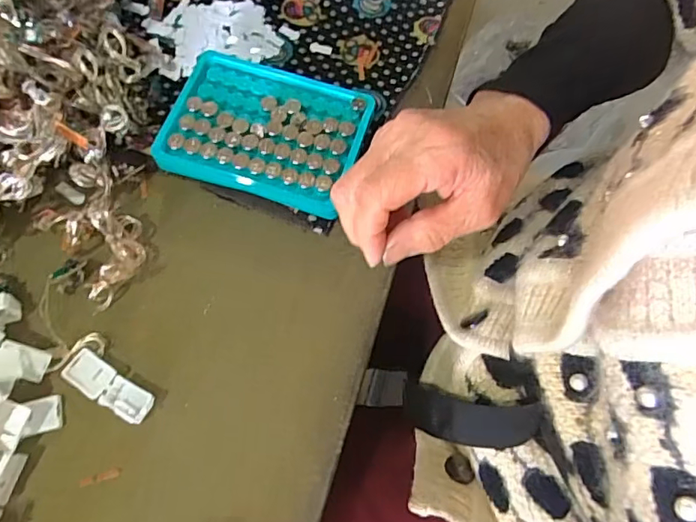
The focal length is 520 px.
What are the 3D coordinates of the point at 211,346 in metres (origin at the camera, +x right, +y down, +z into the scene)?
(-0.087, 0.055, 0.328)

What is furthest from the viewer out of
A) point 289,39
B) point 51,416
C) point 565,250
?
point 289,39

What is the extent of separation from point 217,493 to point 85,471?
7.7 cm

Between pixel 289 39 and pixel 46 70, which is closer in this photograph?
pixel 46 70

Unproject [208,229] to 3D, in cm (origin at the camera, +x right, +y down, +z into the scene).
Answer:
(-9.7, -2.2, 35.7)

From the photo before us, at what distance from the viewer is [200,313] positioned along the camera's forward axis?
335 millimetres

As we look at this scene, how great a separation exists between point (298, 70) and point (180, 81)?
0.090 m

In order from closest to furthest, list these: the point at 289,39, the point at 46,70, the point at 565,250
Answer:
the point at 565,250 < the point at 46,70 < the point at 289,39

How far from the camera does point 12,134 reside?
311 mm

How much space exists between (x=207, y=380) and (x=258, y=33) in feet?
0.894

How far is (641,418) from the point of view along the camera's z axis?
193mm

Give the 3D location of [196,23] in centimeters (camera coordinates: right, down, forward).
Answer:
(-12.1, -18.9, 41.1)

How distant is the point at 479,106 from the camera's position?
0.286 m

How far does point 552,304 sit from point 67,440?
281 millimetres

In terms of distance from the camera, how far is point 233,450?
0.304m

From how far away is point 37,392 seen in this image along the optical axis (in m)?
0.308

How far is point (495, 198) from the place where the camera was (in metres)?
0.266

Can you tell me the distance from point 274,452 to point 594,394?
0.178 meters

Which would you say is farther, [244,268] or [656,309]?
[244,268]

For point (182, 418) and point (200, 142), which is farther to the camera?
point (200, 142)

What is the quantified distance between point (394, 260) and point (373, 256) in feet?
0.038

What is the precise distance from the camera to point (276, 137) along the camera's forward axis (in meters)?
0.349

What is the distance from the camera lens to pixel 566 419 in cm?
24.5
